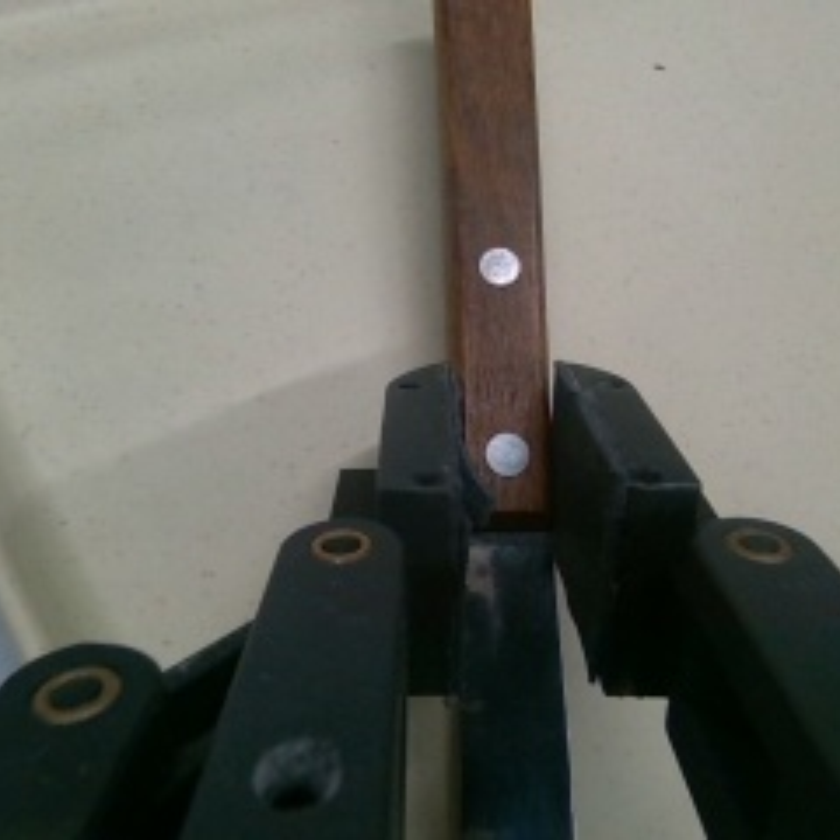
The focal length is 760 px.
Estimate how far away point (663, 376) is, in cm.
13.4
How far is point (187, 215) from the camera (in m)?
0.117
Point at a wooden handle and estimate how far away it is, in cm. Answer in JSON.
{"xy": [484, 47], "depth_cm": 10.9}
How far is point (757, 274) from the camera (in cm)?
14.8
